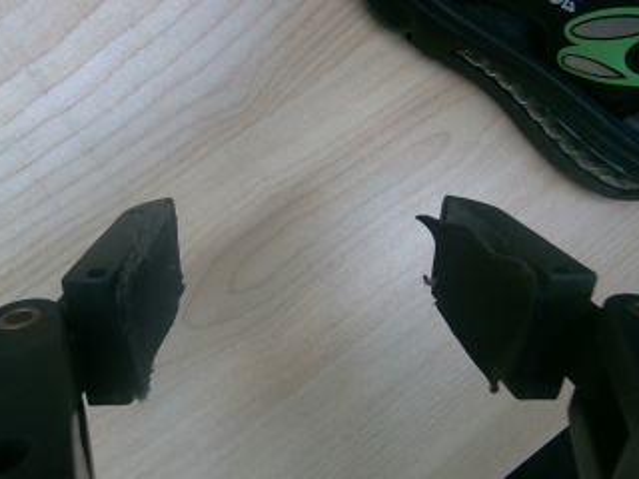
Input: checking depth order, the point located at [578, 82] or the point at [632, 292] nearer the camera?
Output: The point located at [578, 82]
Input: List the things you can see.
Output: Gripper fingers, wood-grain surface, black item with green design
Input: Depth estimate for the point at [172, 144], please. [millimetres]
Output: Around 159 mm
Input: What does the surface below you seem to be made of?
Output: Wood or wood-look laminate
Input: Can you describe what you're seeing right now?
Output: My two dark gripper fingers, with torn pads, are open over a pale wood-grain surface, and a black item with a green design and a stitched-looking edge is partly visible at the top right.
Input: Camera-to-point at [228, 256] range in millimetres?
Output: Around 164 mm
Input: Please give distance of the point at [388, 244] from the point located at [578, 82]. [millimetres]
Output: Around 84 mm
